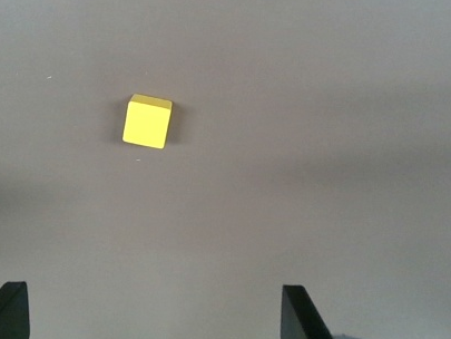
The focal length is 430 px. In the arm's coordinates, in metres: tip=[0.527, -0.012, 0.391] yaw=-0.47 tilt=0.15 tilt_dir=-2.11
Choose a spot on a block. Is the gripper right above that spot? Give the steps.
Block: pixel (147, 120)
Spot straight below the gripper: (178, 105)
Error right in the image: about -0.037 m
Error up in the image: about -0.010 m
Image right, in the arm's axes = (cos(yaw), sin(yaw)) = (cos(-0.47), sin(-0.47)) = (0.892, -0.453)
Image up, in the arm's axes = (-sin(yaw), cos(yaw)) = (0.453, 0.892)
Move = error right * image right + error up * image up = -0.037 * (0.892, -0.453) + (-0.010) * (0.453, 0.892) = (-0.038, 0.008) m
Goal = tip + move = (0.527, -0.012) + (-0.038, 0.008) = (0.489, -0.004) m
Distance to move = sqrt((-0.038)^2 + 0.008^2) = 0.039 m
Lined up (within 0.02 m)? 0.039 >= 0.02, so no
